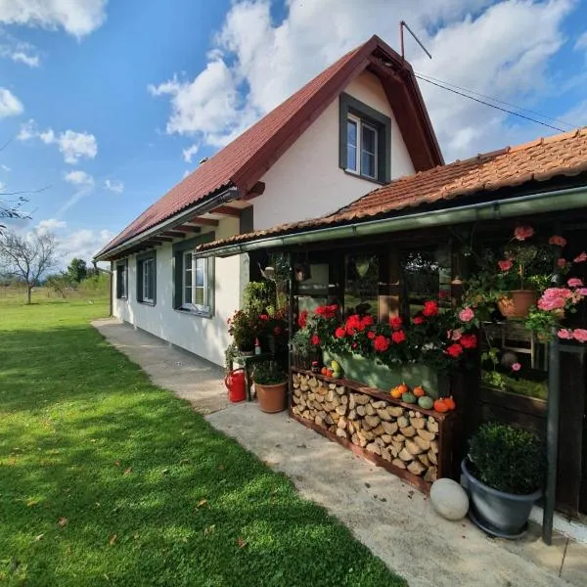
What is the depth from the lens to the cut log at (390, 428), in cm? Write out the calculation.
Edges: (382, 428), (398, 428)
Actual size across the view ≈ 16.7 cm
Size in the image = 398 − 382 = 16 px
Focal length ≈ 320 px
Depth = focal length × actual size ÷ size in the image = 320 × 16.7 ÷ 16 = 334.0 cm
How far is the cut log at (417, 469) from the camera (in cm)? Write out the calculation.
Edges: (410, 462), (421, 474)
Actual size across the view ≈ 15.7 cm
Size in the image = √((421 − 410)² + (474 − 462)²) = 16 px
Depth = focal length × actual size ÷ size in the image = 320 × 15.7 ÷ 16 = 314.0 cm
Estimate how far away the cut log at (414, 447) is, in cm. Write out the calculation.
Edges: (406, 440), (418, 454)
Actual size across the view ≈ 18.3 cm
Size in the image = √((418 − 406)² + (454 − 440)²) = 18 px
Depth = focal length × actual size ÷ size in the image = 320 × 18.3 ÷ 18 = 325.3 cm
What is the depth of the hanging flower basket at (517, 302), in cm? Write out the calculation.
Edges: (497, 303), (535, 303)
Actual size across the view ≈ 28.0 cm
Size in the image = 535 − 497 = 38 px
Depth = focal length × actual size ÷ size in the image = 320 × 28.0 ÷ 38 = 235.8 cm
